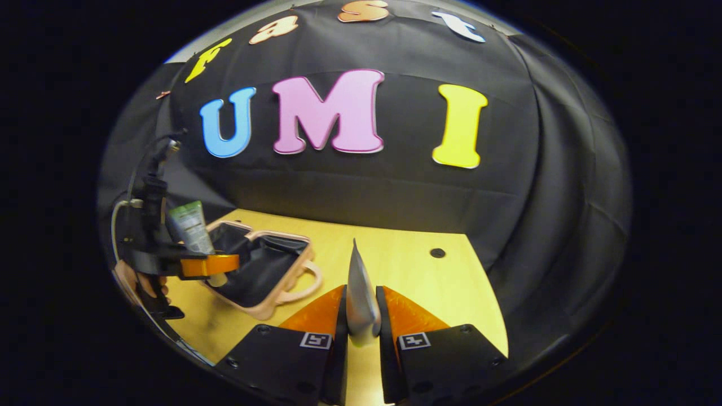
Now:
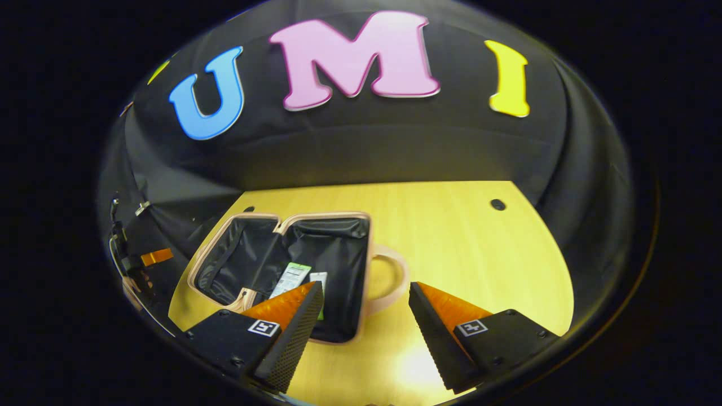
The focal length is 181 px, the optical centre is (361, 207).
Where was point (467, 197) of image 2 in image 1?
[410, 243]
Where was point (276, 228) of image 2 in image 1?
[247, 234]
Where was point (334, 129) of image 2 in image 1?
[305, 173]
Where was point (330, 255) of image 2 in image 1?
[277, 263]
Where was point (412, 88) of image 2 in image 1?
[360, 145]
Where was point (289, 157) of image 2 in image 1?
[273, 188]
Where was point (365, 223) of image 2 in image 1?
[307, 245]
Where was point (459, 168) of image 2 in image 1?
[406, 216]
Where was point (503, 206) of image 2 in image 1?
[442, 255]
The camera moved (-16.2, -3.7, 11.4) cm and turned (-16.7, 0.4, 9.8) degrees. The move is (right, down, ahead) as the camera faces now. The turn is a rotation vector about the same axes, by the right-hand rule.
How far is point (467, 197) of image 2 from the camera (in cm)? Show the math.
In image 1: (410, 243)
Lens distortion: too large to triangulate
Estimated depth ≈ 50.0 cm
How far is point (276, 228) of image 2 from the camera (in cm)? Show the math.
In image 1: (247, 234)
Lens distortion: too large to triangulate
Estimated depth ≈ 41.3 cm
